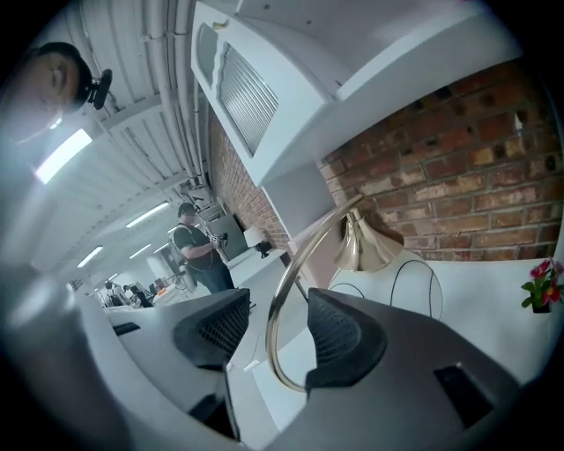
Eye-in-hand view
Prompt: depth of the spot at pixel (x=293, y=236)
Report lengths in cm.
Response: 40.2 cm from the camera.

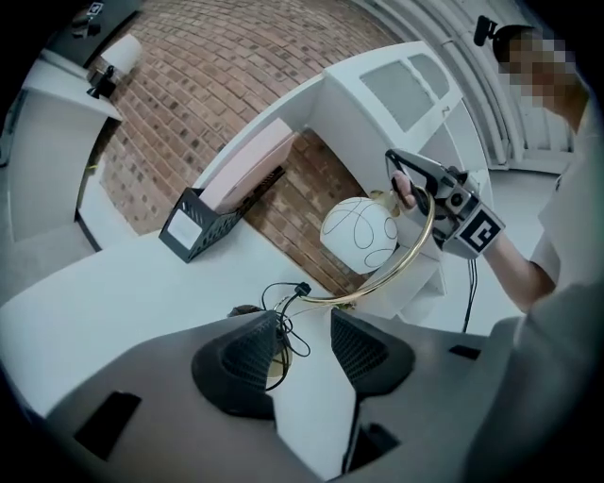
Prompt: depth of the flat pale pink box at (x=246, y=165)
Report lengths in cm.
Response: 22.3 cm from the camera.

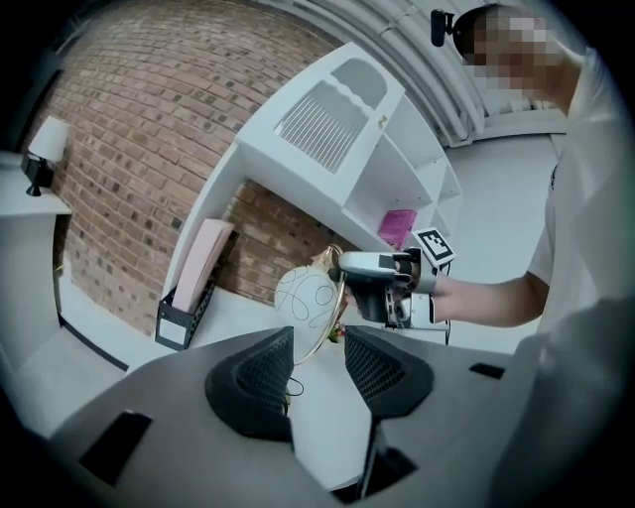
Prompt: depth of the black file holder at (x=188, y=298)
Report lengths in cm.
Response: 25.1 cm from the camera.

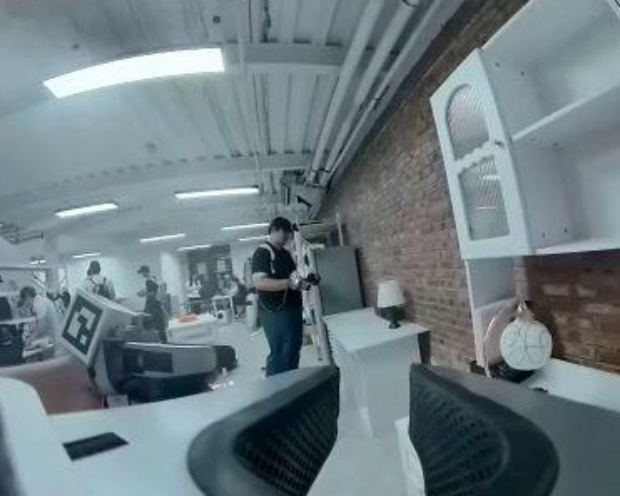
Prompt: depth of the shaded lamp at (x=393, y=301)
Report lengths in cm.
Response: 181.4 cm from the camera.

